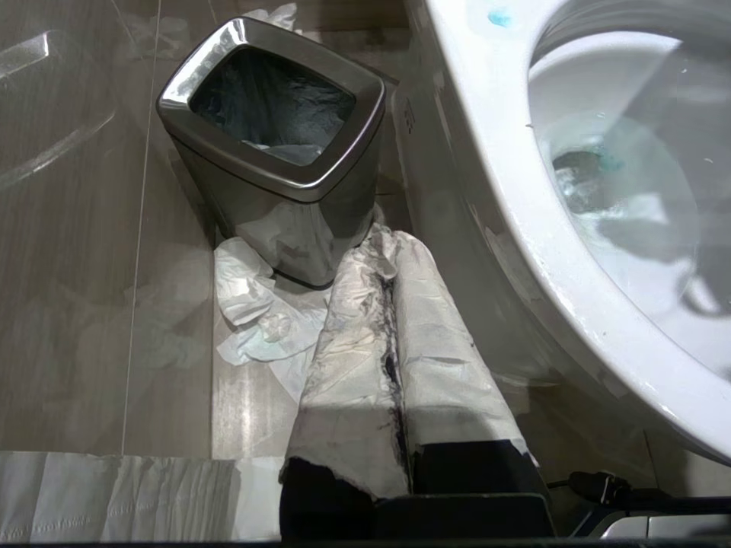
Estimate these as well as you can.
Input: Say the depth of the spot at pixel (x=607, y=154).
[A] 29 cm
[B] 58 cm
Output: [B]
Input: Depth-wise, how much farther is the spot at pixel (x=384, y=58) than the spot at pixel (x=663, y=173)?
[A] 31 cm
[B] 21 cm
[C] 14 cm
[D] 46 cm
Output: [D]
Input: Quick one: depth of the spot at pixel (x=663, y=55)?
[A] 5 cm
[B] 11 cm
[C] 50 cm
[D] 23 cm
Output: [C]
Input: Need depth of the spot at pixel (x=697, y=240) from the camera.
[A] 106 cm
[B] 26 cm
[C] 53 cm
[D] 214 cm
Output: [C]
Input: The spot at pixel (x=186, y=317) — depth?
[A] 103 cm
[B] 63 cm
Output: [B]
